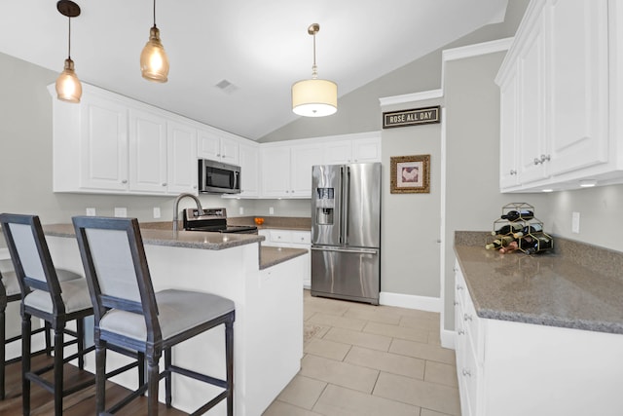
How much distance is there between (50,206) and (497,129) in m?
3.87

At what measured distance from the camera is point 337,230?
3949 millimetres

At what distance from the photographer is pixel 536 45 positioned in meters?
1.44

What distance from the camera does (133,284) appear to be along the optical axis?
1.22 metres

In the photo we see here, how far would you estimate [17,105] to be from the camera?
7.99 ft

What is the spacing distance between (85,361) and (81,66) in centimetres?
247

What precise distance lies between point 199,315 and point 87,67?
104 inches

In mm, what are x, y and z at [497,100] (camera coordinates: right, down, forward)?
(1492, -857, 2375)

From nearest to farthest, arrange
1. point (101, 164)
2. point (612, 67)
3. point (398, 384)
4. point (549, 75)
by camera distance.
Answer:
point (612, 67)
point (549, 75)
point (398, 384)
point (101, 164)

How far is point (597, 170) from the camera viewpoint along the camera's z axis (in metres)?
0.94

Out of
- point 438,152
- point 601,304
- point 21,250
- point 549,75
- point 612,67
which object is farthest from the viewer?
point 438,152

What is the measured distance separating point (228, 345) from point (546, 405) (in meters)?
1.31

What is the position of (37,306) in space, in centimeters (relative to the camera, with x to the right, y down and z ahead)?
(-155, 56, 168)

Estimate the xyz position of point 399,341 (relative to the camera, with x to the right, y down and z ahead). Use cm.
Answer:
(82, 125, 278)

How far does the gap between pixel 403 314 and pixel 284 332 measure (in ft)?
6.47

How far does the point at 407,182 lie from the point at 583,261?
2159 millimetres

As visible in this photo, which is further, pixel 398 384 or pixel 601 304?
pixel 398 384

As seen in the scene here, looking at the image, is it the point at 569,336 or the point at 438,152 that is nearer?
the point at 569,336

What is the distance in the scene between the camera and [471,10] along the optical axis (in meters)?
3.37

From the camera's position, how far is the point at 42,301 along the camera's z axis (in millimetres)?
1658

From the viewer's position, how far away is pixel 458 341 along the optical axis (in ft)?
6.74

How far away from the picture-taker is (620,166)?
32.5 inches

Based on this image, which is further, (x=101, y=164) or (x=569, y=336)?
(x=101, y=164)
